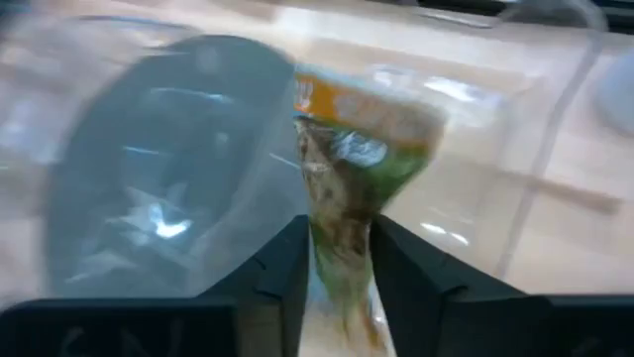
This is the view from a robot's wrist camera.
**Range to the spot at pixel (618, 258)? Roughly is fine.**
23 centimeters

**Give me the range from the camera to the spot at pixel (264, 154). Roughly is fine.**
33 centimeters

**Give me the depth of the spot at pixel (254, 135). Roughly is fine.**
33 centimeters

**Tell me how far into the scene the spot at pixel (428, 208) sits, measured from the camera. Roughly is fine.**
27 centimeters

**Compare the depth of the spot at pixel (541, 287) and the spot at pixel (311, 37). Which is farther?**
The spot at pixel (311, 37)

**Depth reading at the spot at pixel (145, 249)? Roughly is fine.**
33 centimeters

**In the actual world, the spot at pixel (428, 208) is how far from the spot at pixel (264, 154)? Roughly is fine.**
16 centimeters

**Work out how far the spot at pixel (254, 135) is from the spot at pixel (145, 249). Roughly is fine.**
16 centimeters

